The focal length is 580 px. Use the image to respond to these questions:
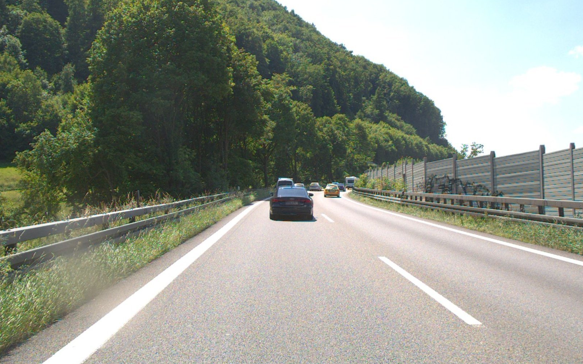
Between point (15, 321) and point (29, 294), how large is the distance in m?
0.56

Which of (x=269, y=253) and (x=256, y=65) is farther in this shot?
(x=256, y=65)

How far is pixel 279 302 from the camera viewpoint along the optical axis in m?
7.52

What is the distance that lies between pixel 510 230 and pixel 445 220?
711 centimetres

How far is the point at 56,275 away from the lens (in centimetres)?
681

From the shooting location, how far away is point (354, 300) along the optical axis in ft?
25.0

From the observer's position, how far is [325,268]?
1053 centimetres

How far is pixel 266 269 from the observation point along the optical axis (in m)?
10.3

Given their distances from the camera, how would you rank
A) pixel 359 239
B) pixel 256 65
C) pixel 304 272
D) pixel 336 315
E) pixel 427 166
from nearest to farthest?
pixel 336 315 < pixel 304 272 < pixel 359 239 < pixel 427 166 < pixel 256 65

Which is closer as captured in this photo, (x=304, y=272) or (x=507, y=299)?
(x=507, y=299)

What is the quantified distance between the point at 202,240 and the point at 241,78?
42094mm

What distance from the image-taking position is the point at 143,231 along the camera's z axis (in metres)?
12.6

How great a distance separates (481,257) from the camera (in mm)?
12415

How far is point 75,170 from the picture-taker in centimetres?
3957

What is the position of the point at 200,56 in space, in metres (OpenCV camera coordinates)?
(-6.58, -8.67, 42.23)

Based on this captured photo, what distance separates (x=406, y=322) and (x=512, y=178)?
25.6 metres

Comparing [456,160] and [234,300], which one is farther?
[456,160]

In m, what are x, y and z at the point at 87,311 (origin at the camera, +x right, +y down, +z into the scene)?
(-2.41, 1.46, 6.94)

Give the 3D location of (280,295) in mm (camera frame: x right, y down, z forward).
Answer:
(-150, 1475, 7997)

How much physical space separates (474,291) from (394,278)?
4.81ft

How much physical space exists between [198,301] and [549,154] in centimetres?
2342

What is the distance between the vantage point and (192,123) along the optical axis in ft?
189

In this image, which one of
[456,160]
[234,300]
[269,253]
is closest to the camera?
[234,300]
